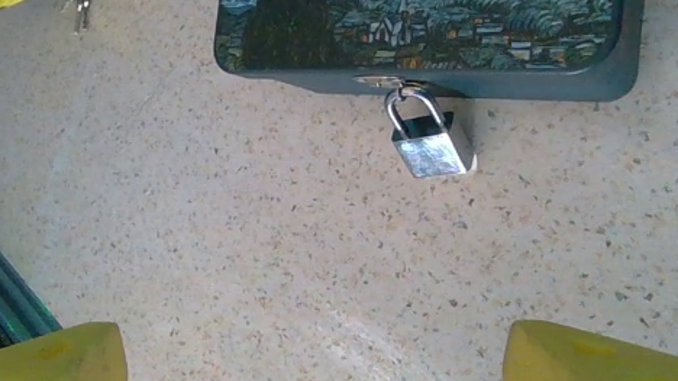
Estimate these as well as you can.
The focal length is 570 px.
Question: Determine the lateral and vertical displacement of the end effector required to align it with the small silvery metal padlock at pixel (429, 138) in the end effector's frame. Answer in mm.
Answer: Right 53 mm / down 39 mm

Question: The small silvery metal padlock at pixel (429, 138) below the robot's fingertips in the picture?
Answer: No

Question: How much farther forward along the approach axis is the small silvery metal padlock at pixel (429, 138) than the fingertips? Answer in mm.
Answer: 158 mm

